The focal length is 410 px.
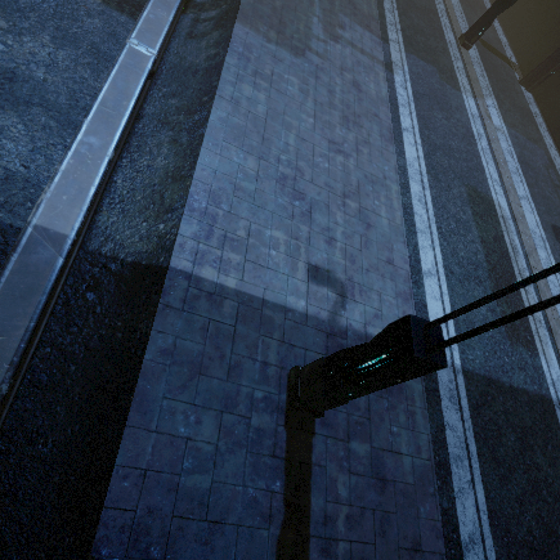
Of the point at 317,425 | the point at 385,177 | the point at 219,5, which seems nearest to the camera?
the point at 317,425

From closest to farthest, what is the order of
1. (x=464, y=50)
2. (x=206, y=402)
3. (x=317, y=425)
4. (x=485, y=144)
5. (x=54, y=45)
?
(x=206, y=402), (x=317, y=425), (x=54, y=45), (x=485, y=144), (x=464, y=50)

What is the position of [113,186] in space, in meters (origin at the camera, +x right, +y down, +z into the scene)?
(-3.08, -1.75, 7.41)

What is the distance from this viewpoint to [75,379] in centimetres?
553

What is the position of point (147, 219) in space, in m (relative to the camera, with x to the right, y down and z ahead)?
(-2.32, -1.06, 7.04)

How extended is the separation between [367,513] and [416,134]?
1017 centimetres

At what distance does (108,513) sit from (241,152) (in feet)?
20.5

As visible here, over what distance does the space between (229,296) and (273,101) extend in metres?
5.31

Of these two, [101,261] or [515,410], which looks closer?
[101,261]

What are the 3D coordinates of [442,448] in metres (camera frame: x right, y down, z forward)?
(2.73, 2.84, 7.25)

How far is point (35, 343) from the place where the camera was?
5.53 meters

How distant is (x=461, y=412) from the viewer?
310 inches

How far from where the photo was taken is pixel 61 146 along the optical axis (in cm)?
728

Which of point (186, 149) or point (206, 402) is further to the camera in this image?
point (186, 149)

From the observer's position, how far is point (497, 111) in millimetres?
16716

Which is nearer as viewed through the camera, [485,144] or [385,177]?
[385,177]

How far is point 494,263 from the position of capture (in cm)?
1104

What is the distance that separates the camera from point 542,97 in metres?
19.9

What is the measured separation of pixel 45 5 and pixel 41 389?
27.4ft

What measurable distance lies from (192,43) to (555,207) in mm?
13325

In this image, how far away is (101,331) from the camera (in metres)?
5.92

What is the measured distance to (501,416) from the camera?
840cm

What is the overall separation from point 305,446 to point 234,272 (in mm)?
2798
